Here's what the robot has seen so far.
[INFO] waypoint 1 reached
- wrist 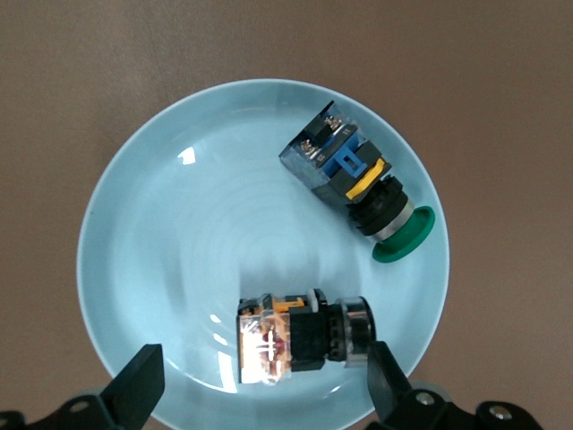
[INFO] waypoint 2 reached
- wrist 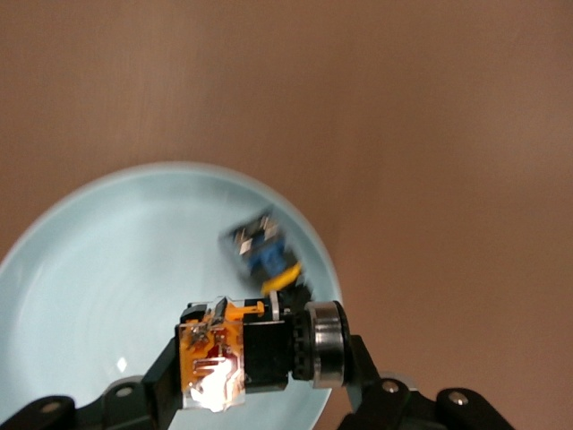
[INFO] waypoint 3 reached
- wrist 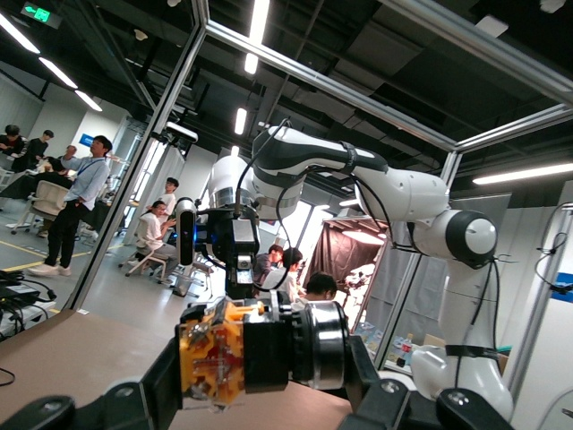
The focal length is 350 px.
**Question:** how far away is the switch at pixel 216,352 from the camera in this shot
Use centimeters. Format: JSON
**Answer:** {"result_cm": 12.2}

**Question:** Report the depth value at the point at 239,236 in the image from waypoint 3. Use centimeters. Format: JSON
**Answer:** {"result_cm": 54.4}

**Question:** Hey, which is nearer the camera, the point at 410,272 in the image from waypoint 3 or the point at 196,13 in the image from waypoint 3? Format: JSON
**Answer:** {"result": "point at 196,13 in the image from waypoint 3"}

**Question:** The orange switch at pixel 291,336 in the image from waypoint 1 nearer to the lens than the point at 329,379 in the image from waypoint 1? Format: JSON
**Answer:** {"result": true}

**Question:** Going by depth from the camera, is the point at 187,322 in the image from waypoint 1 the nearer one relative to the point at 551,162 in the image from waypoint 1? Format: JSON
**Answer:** {"result": true}

